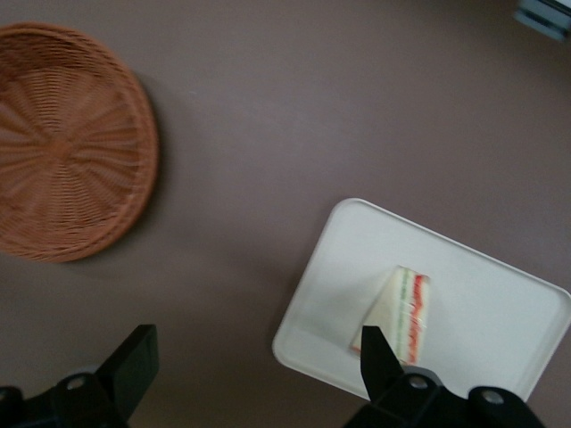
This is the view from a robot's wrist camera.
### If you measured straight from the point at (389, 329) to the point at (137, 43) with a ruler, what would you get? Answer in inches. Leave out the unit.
20.0

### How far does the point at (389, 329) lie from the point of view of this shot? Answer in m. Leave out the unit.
0.451

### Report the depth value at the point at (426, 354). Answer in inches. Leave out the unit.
19.9

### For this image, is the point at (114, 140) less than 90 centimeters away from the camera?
yes

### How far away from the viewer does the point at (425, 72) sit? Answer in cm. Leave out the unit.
46.6

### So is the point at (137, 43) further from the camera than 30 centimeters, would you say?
yes

